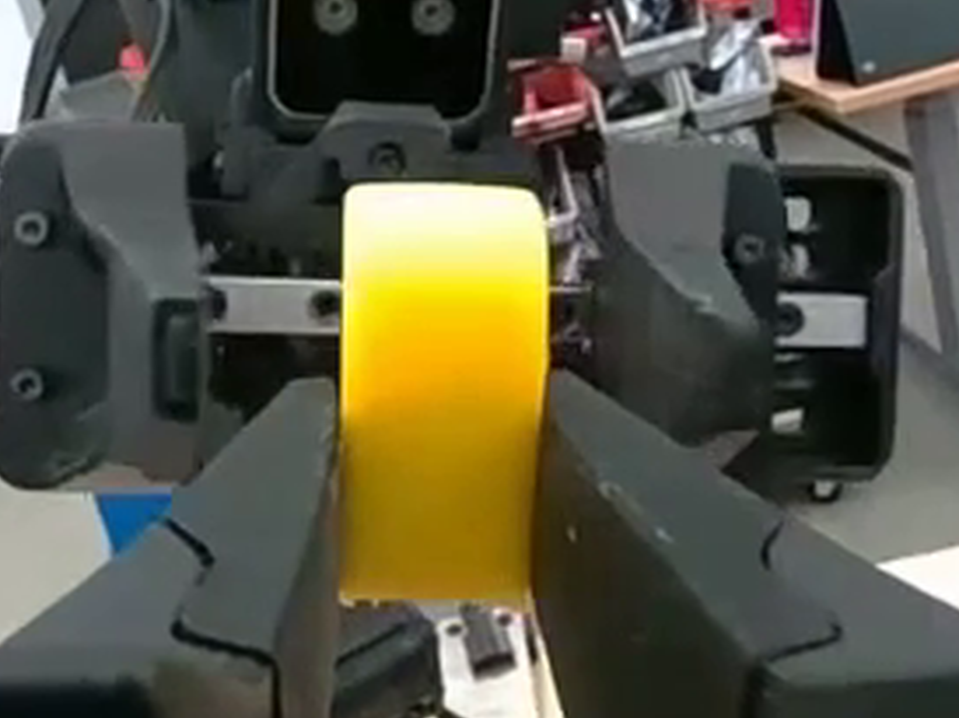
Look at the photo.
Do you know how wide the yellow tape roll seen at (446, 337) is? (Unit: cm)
approx. 1.7 cm
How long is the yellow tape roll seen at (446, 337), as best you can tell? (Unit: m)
approx. 0.035 m
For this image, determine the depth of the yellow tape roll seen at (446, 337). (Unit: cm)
approx. 9.4 cm
